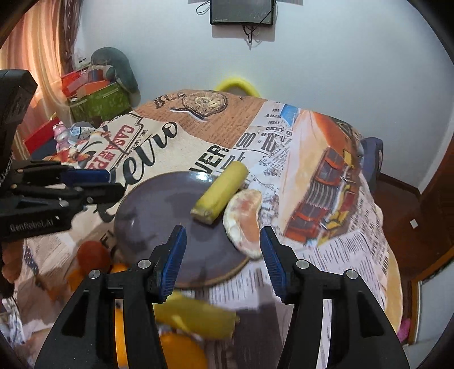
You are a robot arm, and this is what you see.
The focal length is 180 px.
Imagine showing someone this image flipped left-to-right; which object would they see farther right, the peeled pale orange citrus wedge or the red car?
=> The peeled pale orange citrus wedge
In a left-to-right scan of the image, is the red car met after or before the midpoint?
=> After
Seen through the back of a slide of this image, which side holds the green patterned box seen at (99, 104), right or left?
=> Right
